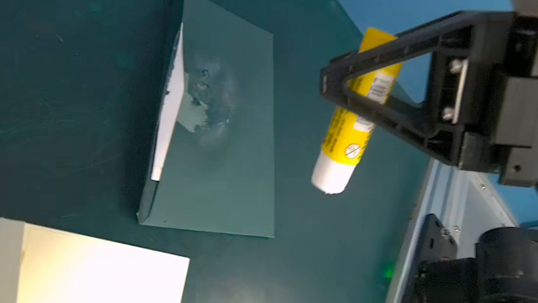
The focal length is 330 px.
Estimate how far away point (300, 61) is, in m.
0.381
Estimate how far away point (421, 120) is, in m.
0.173
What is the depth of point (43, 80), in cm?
21.4
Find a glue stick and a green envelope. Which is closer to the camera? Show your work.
Glue stick: at (351, 128), depth: about 18.8 cm
Green envelope: at (211, 191), depth: about 26.3 cm
Depths: 18.8 < 26.3
Answer: glue stick
